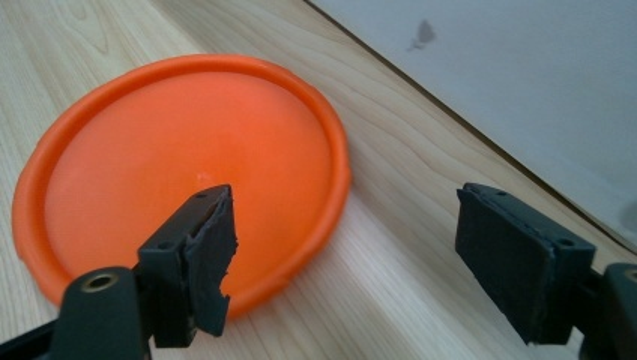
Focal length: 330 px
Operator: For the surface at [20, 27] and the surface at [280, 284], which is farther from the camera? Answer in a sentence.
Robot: Comparing how far the surface at [20, 27] and the surface at [280, 284] are from the camera, the farther is the surface at [20, 27].
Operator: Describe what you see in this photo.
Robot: A round orange disc with a raised rim lies on a light wooden surface, partly hidden by a black gripper finger. A second black finger is on the right side of the view. Beyond the edge of the wood there is a plain, pale grey area with a dark smudge.
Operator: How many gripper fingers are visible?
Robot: Two
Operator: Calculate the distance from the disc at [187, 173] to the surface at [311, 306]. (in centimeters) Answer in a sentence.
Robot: The segment joining the disc at [187, 173] and the surface at [311, 306] has a length of 9.2 cm.
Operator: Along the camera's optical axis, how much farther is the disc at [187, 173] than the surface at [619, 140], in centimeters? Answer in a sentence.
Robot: Taking the surface at [619, 140] as the reference, the disc at [187, 173] is farther away by 4.1 cm.
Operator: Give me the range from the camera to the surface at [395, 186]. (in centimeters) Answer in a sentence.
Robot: The surface at [395, 186] appears at a camera distance of 17.0 cm.
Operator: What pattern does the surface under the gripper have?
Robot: It has a light wood grain pattern with fine streaks and curved lines.
